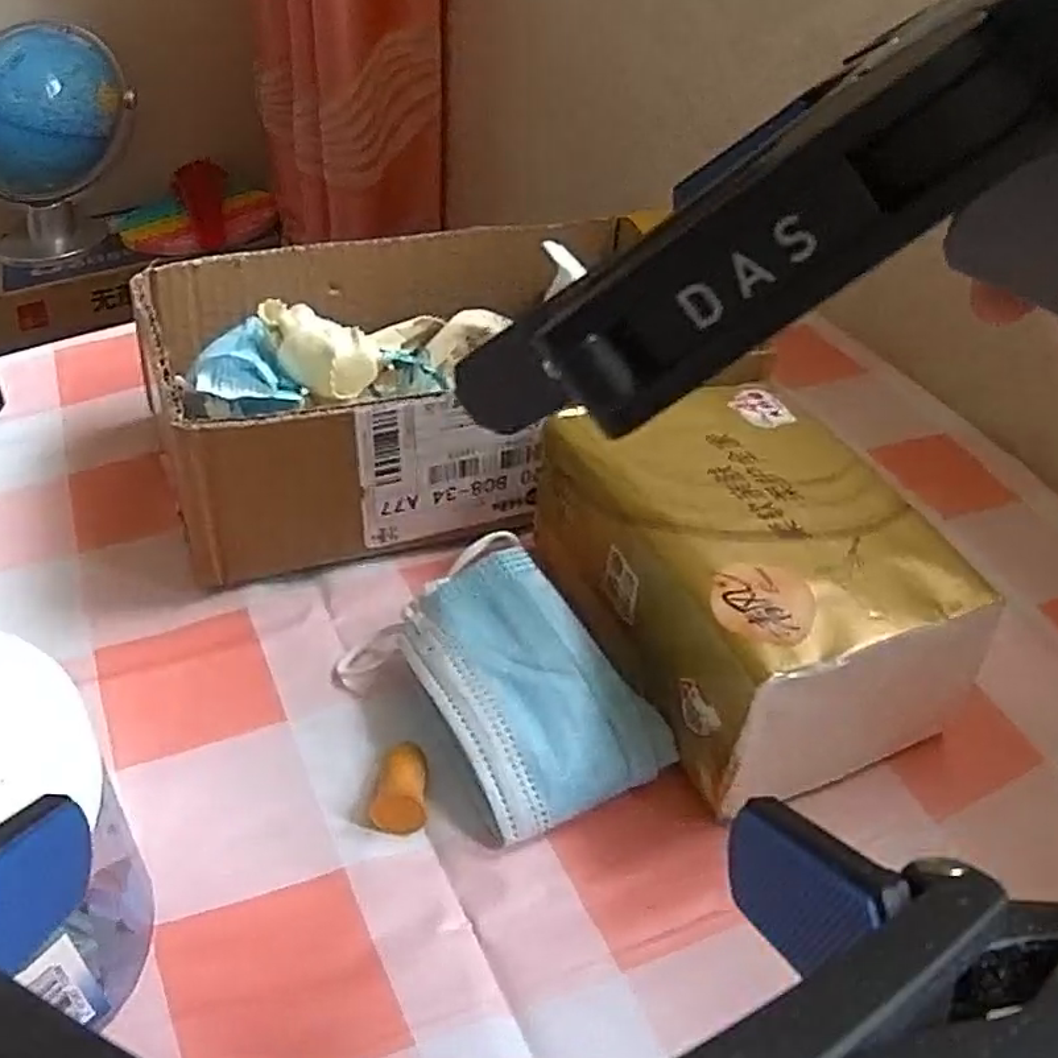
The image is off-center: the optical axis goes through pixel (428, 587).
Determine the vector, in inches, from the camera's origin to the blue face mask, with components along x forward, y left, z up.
[10.7, -1.3, -1.4]
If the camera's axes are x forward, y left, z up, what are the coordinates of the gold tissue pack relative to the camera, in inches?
[9.9, -3.9, -0.3]
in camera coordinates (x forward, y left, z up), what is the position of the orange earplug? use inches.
[10.5, 0.1, -2.3]
